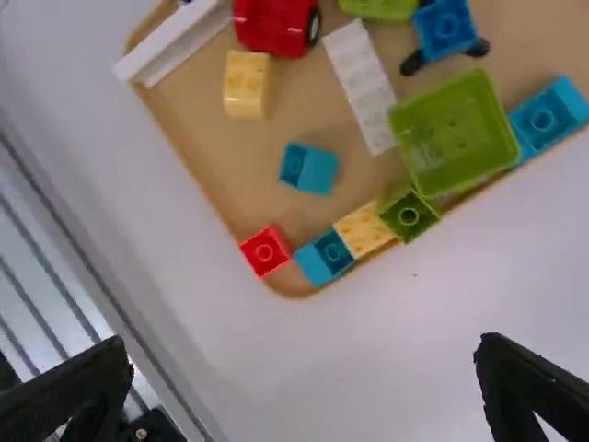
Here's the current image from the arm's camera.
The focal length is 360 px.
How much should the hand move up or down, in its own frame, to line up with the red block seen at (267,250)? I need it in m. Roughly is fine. The gripper's vertical error to the red block seen at (267,250), expressed in its own frame, is 0.07 m down.
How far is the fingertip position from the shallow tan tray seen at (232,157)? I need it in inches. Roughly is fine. Around 9 in, I'd say.
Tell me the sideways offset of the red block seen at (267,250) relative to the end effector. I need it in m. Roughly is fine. 0.03 m to the left to line up with the red block seen at (267,250).
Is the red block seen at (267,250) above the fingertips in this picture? Yes.
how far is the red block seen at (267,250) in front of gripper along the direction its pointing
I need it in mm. Roughly 178 mm.
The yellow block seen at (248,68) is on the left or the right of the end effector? For the yellow block seen at (248,68), it's left.
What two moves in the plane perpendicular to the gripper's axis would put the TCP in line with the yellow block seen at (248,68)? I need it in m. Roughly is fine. To line the gripper up with the yellow block seen at (248,68) in its own frame, it should move 0.04 m to the left and 0.06 m up.
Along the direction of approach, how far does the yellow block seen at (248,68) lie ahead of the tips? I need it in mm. I'd say 226 mm.
